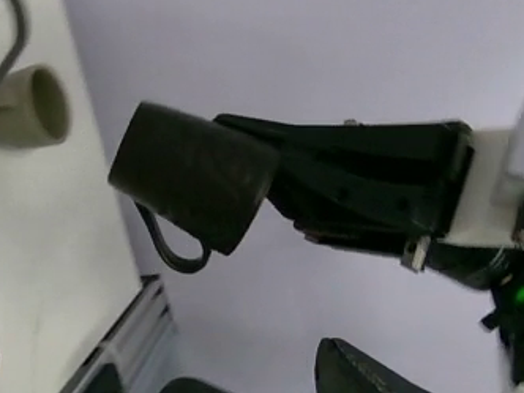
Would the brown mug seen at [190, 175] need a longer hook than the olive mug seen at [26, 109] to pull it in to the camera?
No.

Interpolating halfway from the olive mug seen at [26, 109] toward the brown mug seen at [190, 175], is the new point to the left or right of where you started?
Right.

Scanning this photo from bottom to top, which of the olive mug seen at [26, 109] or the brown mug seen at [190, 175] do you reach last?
The olive mug.

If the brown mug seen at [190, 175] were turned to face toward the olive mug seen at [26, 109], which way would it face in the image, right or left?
Left.

